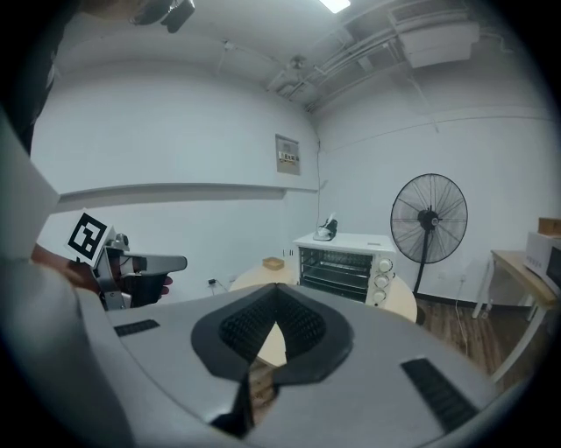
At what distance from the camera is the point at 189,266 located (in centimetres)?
122.0

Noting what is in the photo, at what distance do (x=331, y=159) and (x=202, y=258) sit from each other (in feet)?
7.559

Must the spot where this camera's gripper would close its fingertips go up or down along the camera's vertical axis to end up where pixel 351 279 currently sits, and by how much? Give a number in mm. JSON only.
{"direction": "down", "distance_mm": 210}

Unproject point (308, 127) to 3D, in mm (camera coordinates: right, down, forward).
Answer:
(548, -1659, 2041)

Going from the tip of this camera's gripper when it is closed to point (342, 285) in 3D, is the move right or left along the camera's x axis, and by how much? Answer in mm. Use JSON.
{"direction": "right", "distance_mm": 299}

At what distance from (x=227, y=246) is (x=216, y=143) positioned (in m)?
1.143

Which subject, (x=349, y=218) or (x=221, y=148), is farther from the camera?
(x=349, y=218)

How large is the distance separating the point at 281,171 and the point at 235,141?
0.710 m

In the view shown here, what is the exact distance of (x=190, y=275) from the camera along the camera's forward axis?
4.004 feet

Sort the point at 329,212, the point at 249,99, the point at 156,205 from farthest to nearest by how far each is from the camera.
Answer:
the point at 329,212
the point at 249,99
the point at 156,205

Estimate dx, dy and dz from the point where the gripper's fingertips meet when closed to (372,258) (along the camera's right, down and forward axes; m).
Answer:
(0.351, 0.088, 0.310)

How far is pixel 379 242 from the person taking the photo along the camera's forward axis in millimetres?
453

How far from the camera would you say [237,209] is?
5.031ft

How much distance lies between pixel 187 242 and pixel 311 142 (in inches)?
93.11

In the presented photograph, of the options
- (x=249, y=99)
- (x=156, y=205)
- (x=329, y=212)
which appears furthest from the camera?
(x=329, y=212)

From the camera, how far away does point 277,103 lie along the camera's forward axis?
1.645 m

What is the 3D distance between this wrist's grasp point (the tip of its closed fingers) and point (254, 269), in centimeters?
89.6

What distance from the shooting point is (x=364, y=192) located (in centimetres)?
160.8

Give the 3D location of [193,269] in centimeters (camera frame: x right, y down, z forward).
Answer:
(-91.7, 52.9, 124.1)

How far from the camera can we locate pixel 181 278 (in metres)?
1.157

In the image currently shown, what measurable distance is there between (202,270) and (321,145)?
2590 millimetres

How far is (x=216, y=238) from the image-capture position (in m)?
1.390

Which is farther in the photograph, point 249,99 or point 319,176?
point 319,176

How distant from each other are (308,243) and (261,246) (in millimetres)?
1252

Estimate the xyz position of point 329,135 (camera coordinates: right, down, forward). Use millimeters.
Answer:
(865, -1450, 1941)

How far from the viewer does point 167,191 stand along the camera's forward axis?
108.5cm
